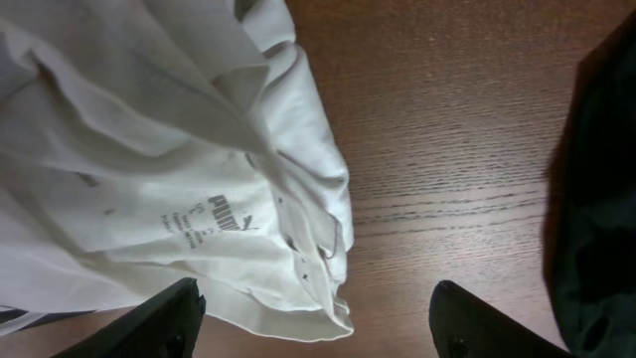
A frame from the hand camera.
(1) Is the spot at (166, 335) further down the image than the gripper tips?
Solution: yes
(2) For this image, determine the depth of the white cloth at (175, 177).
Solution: about 6.3 in
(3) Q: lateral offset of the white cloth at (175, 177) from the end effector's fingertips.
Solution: left 2.8 in
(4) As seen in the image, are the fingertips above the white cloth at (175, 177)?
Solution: no
